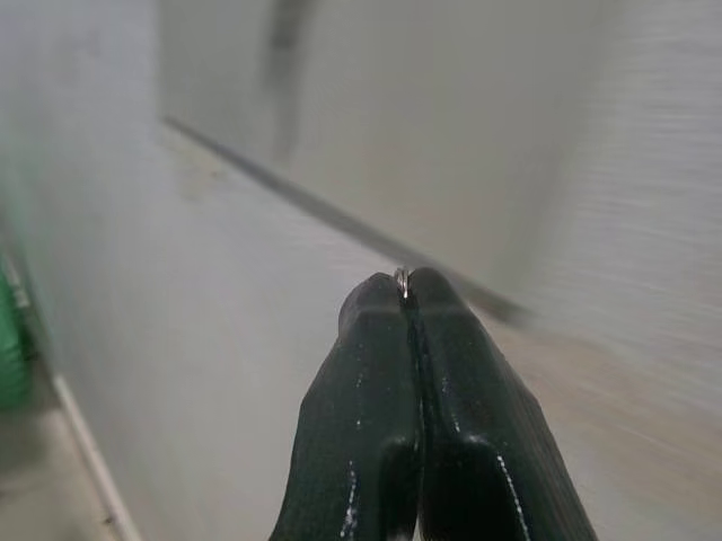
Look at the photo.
### Is the point at 680,356 in excess of 0.06 m from the lens?
a: No b: Yes
b: Yes

### What depth would a depth sensor at the camera report for the point at 267,129?
a: 0.22 m b: 0.41 m
a: 0.22 m

### Which is the closer of the two, the point at 281,256 or the point at 697,522?
a: the point at 697,522 b: the point at 281,256
a: the point at 697,522

### How far off is the point at 357,195 from whoever took this picture?
a: 0.19 m b: 0.37 m
a: 0.19 m

